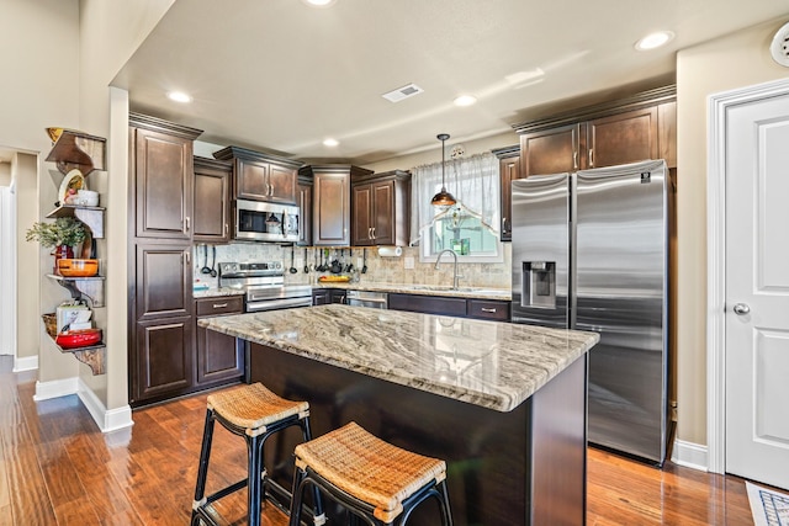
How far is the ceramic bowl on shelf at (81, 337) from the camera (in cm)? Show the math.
Edge pixels: (55, 341), (102, 336)
Physical size ≈ 34.0 cm
Size in the image = √((102 − 55)² + (341 − 336)²) = 47 px
Focal length ≈ 390 px
Distance from the camera = focal length × physical size ÷ size in the image = 390 × 34.0 ÷ 47 = 282.1 cm
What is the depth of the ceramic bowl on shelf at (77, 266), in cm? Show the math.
Edge pixels: (57, 267), (99, 268)
Physical size ≈ 30.0 cm
Size in the image = √((99 − 57)² + (268 − 267)²) = 42 px
Distance from the camera = focal length × physical size ÷ size in the image = 390 × 30.0 ÷ 42 = 278.6 cm
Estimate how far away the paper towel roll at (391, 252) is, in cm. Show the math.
Edge pixels: (377, 251), (403, 251)
Physical size ≈ 31.1 cm
Size in the image = 403 − 377 = 26 px
Distance from the camera = focal length × physical size ÷ size in the image = 390 × 31.1 ÷ 26 = 466.5 cm
